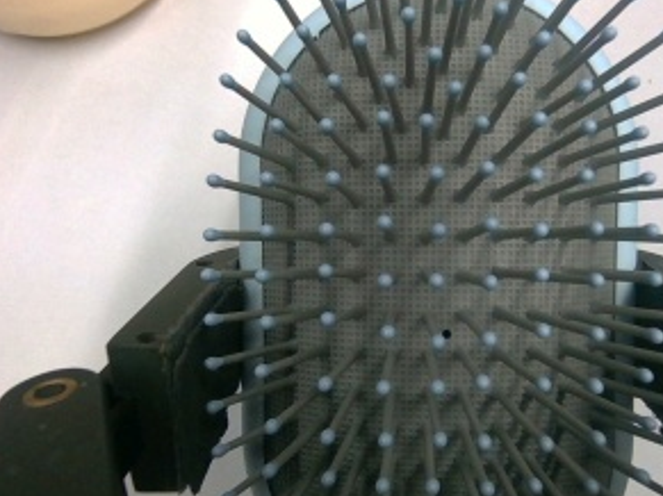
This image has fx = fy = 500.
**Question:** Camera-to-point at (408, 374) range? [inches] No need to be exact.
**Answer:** Roughly 3 inches from the viewpoint.

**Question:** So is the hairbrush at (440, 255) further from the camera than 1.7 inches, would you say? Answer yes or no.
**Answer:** yes

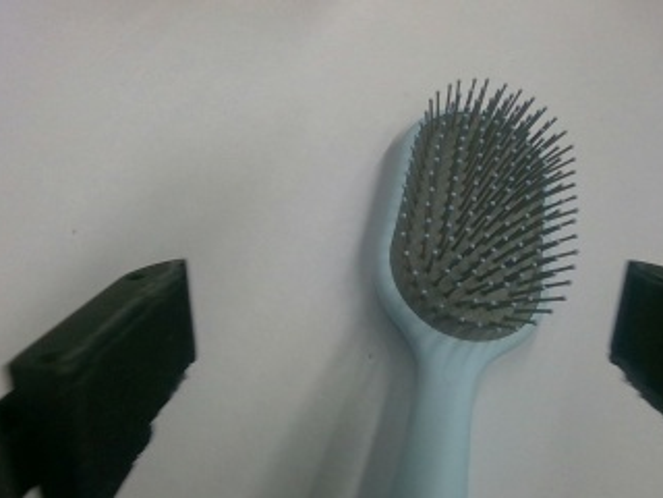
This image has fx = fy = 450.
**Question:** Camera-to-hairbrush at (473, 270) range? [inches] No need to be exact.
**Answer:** Roughly 7 inches from the viewpoint.

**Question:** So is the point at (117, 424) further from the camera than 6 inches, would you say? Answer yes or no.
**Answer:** no

